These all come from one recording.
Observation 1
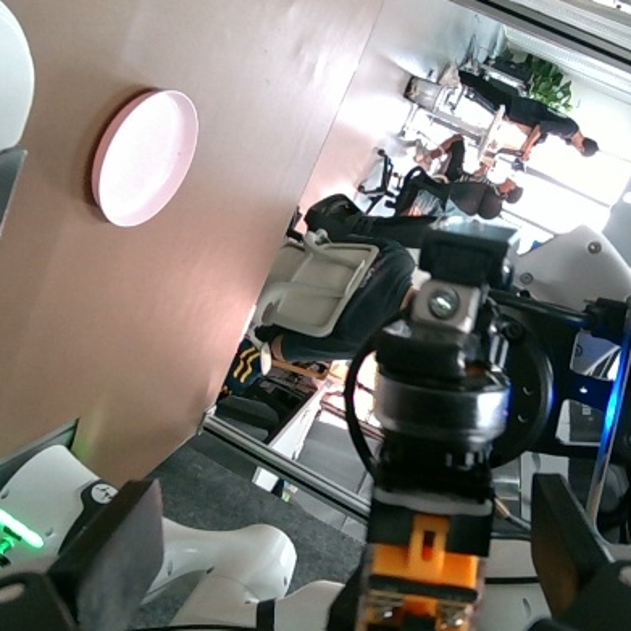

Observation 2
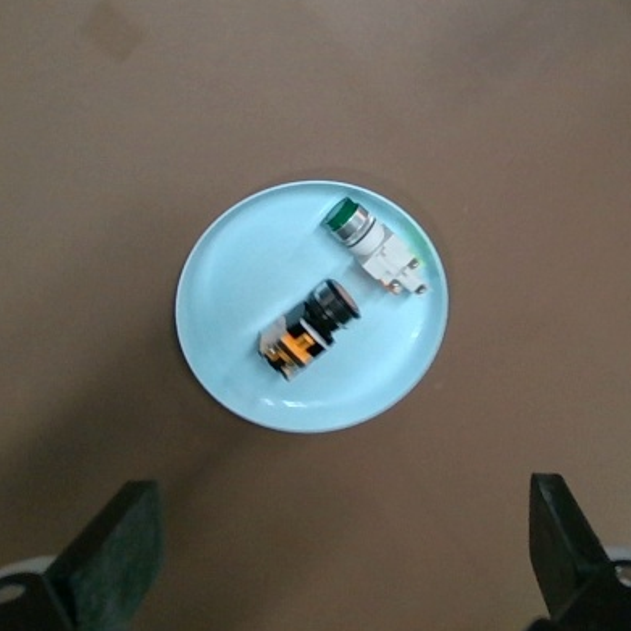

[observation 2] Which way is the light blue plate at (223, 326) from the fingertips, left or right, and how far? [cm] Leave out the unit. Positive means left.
+10.6
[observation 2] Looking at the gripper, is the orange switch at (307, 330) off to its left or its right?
left
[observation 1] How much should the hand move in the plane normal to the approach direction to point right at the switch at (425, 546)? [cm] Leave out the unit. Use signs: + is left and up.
[-2.3, -4.2]
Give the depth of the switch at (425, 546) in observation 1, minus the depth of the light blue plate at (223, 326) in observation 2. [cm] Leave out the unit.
-22.2
